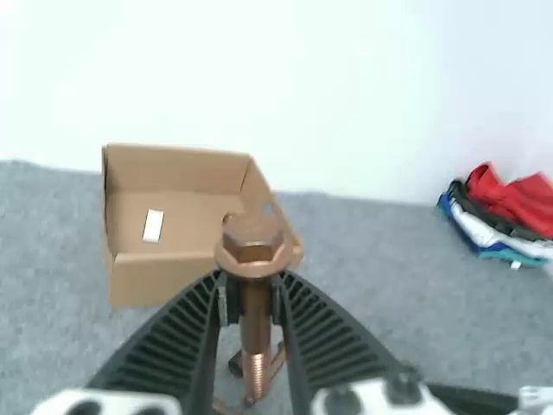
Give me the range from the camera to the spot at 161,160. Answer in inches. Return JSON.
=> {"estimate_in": 19.1}
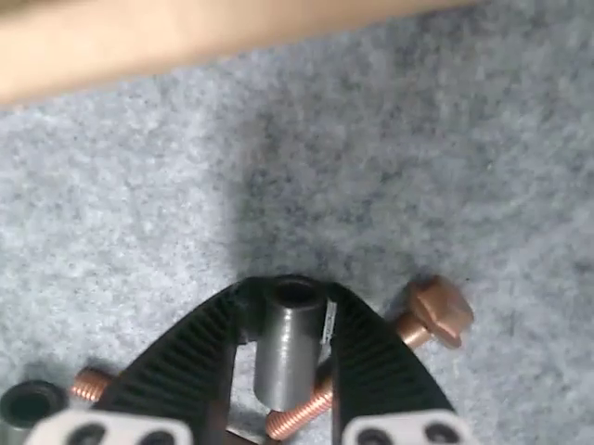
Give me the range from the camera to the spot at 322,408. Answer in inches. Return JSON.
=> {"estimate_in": 4.9}
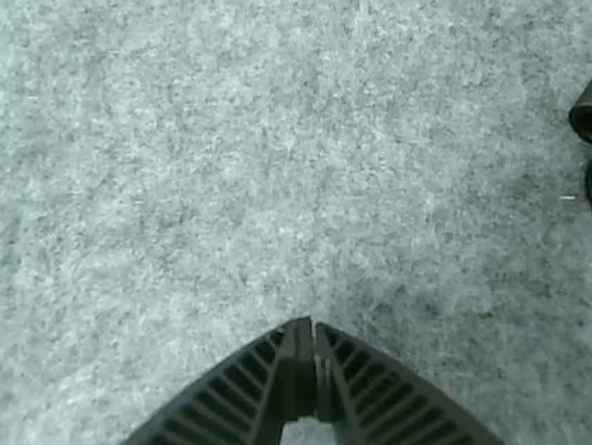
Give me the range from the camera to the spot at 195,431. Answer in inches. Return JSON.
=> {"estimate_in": 3.7}
